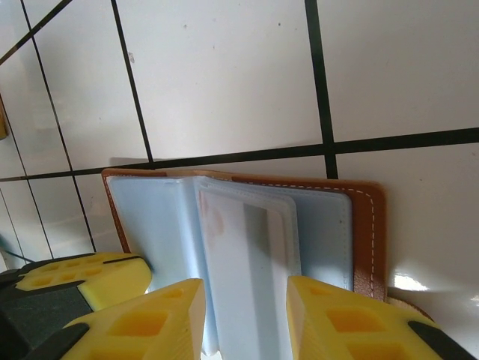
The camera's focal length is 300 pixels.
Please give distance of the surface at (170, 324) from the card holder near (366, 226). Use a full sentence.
The surface at (170, 324) and the card holder near (366, 226) sit about 6.6 cm from each other.
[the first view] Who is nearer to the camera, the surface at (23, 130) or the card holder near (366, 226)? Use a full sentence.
Out of the surface at (23, 130) and the card holder near (366, 226), closest to the camera is the card holder near (366, 226).
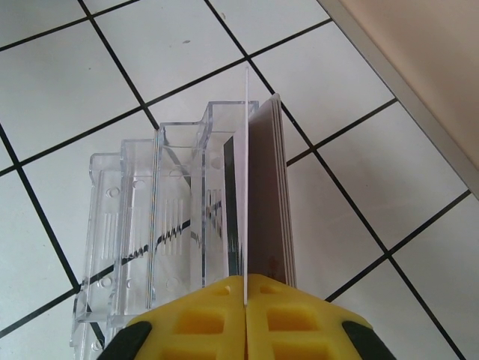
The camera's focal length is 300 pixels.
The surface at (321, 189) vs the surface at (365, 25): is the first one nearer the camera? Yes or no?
Yes
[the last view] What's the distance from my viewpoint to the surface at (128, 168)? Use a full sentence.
The distance from the camera to the surface at (128, 168) is 21.9 cm.
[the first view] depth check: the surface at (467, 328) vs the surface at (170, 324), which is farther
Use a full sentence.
Comparing the surface at (467, 328) with the surface at (170, 324), the object at greater depth is the surface at (467, 328).
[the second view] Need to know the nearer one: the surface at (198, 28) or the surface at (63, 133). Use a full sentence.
The nearer to the camera, of the surface at (198, 28) and the surface at (63, 133), is the surface at (63, 133).
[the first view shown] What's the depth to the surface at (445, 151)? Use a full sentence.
The surface at (445, 151) appears at a camera distance of 8.2 cm.
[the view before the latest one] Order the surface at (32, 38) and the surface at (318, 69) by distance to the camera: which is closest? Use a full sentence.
Comparing the surface at (32, 38) with the surface at (318, 69), the nearer to the camera is the surface at (318, 69).
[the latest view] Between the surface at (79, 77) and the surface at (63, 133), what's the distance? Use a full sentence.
Between the surface at (79, 77) and the surface at (63, 133), the distance is 4.9 cm.
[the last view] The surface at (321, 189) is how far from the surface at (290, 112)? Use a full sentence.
distance from the surface at (290, 112) to the surface at (321, 189) is roughly 7.0 cm
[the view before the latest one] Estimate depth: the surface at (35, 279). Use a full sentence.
The surface at (35, 279) appears at a camera distance of 15.6 cm.
